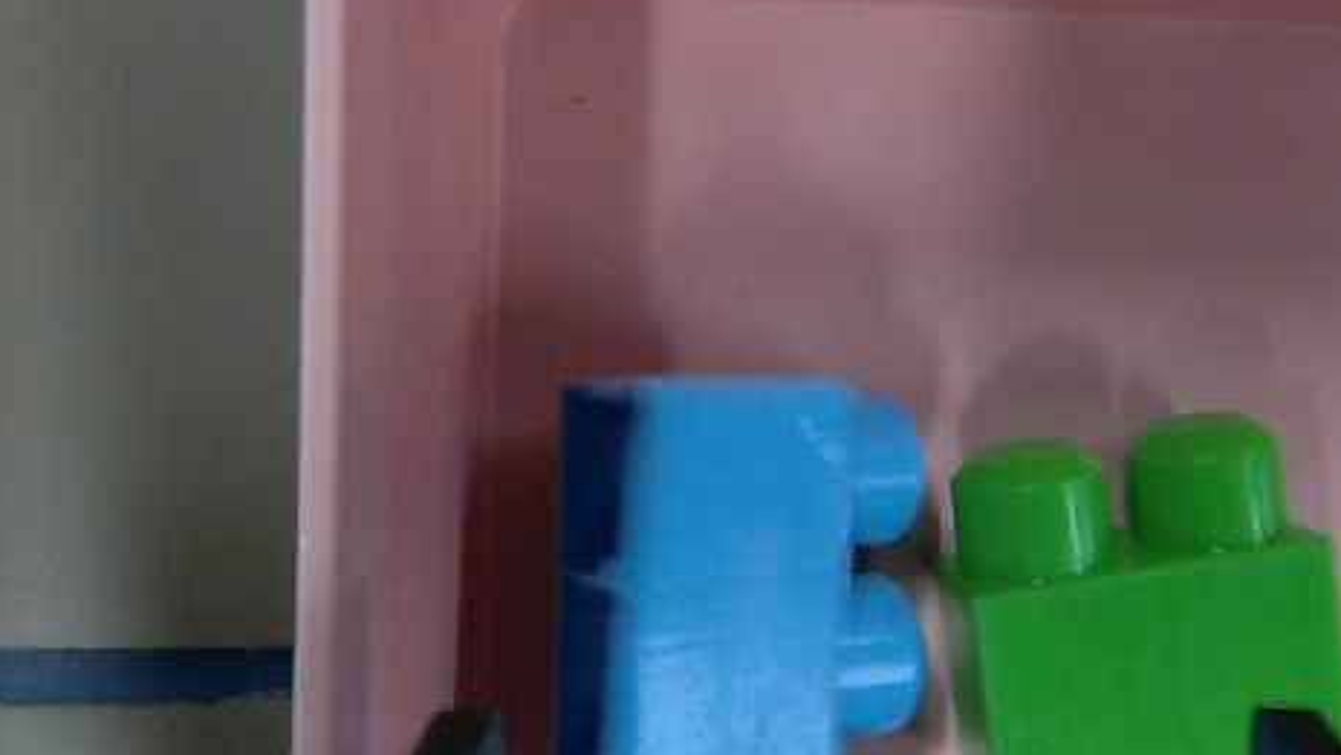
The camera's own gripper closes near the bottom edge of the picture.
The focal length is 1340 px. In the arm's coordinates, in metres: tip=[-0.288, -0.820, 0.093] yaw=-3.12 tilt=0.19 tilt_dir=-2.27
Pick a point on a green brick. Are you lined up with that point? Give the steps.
Green brick: pixel (1114, 655)
Spot straight below the gripper: (834, 644)
Offset right in the picture ≈ 0.049 m
Offset up in the picture ≈ -0.007 m
Picture right, in the arm's axes = (cos(yaw), sin(yaw)) = (cos(-3.12), sin(-3.12)) = (-1.000, -0.022)
Picture up, in the arm's axes = (-sin(yaw), cos(yaw)) = (0.022, -1.000)
Move = offset right × picture right + offset up × picture up = 0.049 × (-1.000, -0.022) + (-0.007) × (0.022, -1.000) = (-0.049, 0.006) m
New position = tip + move = (-0.288, -0.820) + (-0.049, 0.006) = (-0.337, -0.814) m
Length of the move = √((-0.049)² + 0.006²) = 0.049 m
Lined up (within 0.02 m)? 0.049 ≥ 0.02, so no
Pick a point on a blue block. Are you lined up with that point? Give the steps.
Blue block: pixel (729, 649)
Spot straight below the gripper: (834, 644)
Offset right in the picture ≈ -0.016 m
Offset up in the picture ≈ 0.001 m
Picture right, in the arm's axes = (cos(yaw), sin(yaw)) = (cos(-3.12), sin(-3.12)) = (-1.000, -0.022)
Picture up, in the arm's axes = (-sin(yaw), cos(yaw)) = (0.022, -1.000)
Move = offset right × picture right + offset up × picture up = -0.016 × (-1.000, -0.022) + 0.001 × (0.022, -1.000) = (0.016, -0.001) m
New position = tip + move = (-0.288, -0.820) + (0.016, -0.001) = (-0.272, -0.821) m
Length of the move = √(0.016² + (-0.001)²) = 0.016 m
Lined up (within 0.02 m)? 0.016 < 0.02, so yes
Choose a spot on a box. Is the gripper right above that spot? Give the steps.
Box: pixel (1018, 85)
Spot straight below the gripper: (834, 644)
Offset right in the picture ≈ 0.044 m
Offset up in the picture ≈ 0.092 m
Picture right, in the arm's axes = (cos(yaw), sin(yaw)) = (cos(-3.12), sin(-3.12)) = (-1.000, -0.022)
Picture up, in the arm's axes = (-sin(yaw), cos(yaw)) = (0.022, -1.000)
Move = offset right × picture right + offset up × picture up = 0.044 × (-1.000, -0.022) + 0.092 × (0.022, -1.000) = (-0.042, -0.093) m
New position = tip + move = (-0.288, -0.820) + (-0.042, -0.093) = (-0.330, -0.913) m
Length of the move = √((-0.042)² + (-0.093)²) = 0.102 m
Lined up (within 0.02 m)? 0.102 ≥ 0.02, so no
